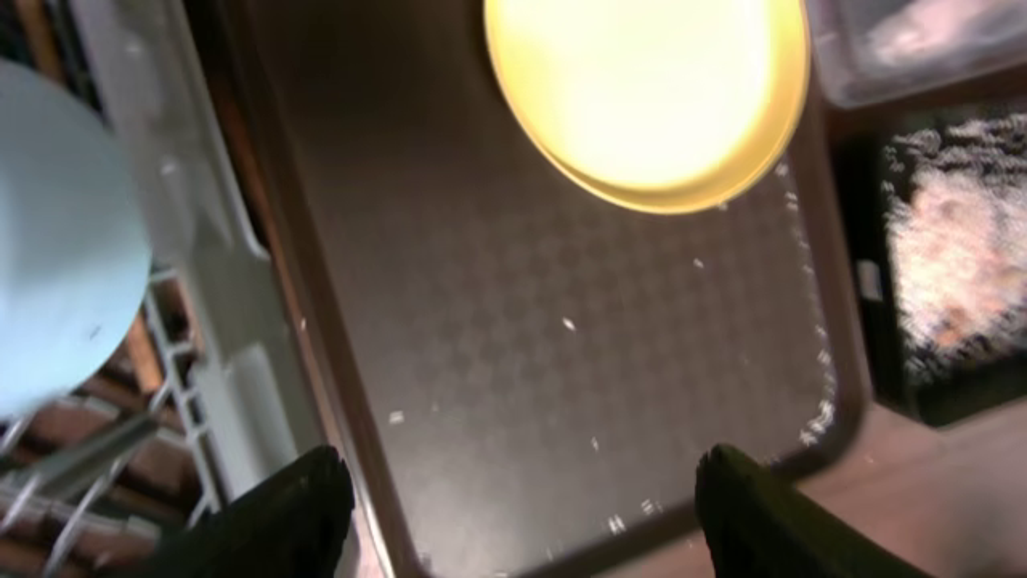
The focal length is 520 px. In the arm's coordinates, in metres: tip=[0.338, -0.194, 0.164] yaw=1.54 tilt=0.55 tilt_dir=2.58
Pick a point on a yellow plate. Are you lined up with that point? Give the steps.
Yellow plate: pixel (653, 85)
Where the gripper would land: (415, 361)
Gap right in the picture ~ 0.126 m
Gap up in the picture ~ 0.149 m
Picture right, in the arm's axes = (cos(yaw), sin(yaw)) = (cos(1.54), sin(1.54)) = (0.031, 1.000)
Picture up, in the arm's axes = (-sin(yaw), cos(yaw)) = (-1.000, 0.031)
Move = gap right * picture right + gap up * picture up = 0.126 * (0.031, 1.000) + 0.149 * (-1.000, 0.031) = (-0.145, 0.131) m
Goal = tip + move = (0.338, -0.194) + (-0.145, 0.131) = (0.193, -0.063) m
Length of the move = sqrt((-0.145)**2 + 0.131**2) = 0.195 m
Lined up (within 0.02 m)? 0.195 >= 0.02, so no
